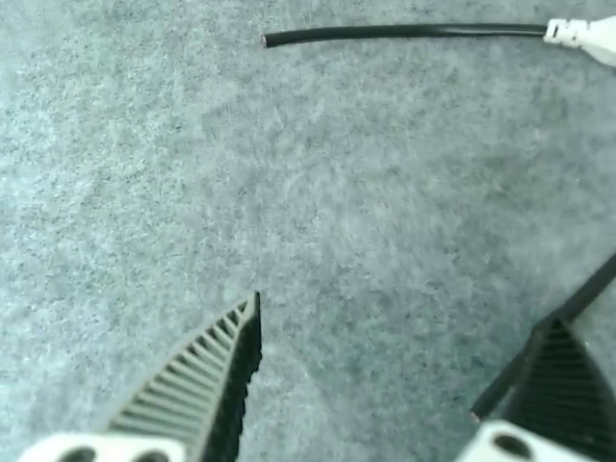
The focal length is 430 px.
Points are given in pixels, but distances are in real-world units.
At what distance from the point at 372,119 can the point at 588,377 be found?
13.0 cm

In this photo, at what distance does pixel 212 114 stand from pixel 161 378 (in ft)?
0.457

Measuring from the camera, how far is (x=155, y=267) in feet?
0.601

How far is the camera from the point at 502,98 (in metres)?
0.183

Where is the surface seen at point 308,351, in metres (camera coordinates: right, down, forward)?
(0.001, 0.045, 0.163)

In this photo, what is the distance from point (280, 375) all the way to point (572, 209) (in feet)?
0.414

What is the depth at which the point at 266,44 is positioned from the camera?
0.210m

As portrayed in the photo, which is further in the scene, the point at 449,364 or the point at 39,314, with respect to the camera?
the point at 39,314

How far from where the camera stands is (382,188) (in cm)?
17.9

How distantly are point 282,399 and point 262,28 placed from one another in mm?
171

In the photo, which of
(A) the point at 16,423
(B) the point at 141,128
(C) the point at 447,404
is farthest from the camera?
(B) the point at 141,128

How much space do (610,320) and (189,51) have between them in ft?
0.701

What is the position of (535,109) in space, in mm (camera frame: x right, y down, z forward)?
(94, -50, 179)

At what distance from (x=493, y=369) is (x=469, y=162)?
8.0 centimetres

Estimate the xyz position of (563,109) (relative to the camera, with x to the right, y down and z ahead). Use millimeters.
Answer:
(105, -50, 177)

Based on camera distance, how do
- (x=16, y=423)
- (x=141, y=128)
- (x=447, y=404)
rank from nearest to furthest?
1. (x=447, y=404)
2. (x=16, y=423)
3. (x=141, y=128)

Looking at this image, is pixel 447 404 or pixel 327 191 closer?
pixel 447 404

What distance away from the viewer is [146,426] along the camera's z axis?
82 mm

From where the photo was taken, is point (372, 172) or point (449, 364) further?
point (372, 172)

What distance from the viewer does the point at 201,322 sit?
0.173 metres

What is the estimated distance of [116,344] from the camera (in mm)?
176

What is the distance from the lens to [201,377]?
0.308 ft

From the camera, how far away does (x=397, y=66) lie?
19.6 cm
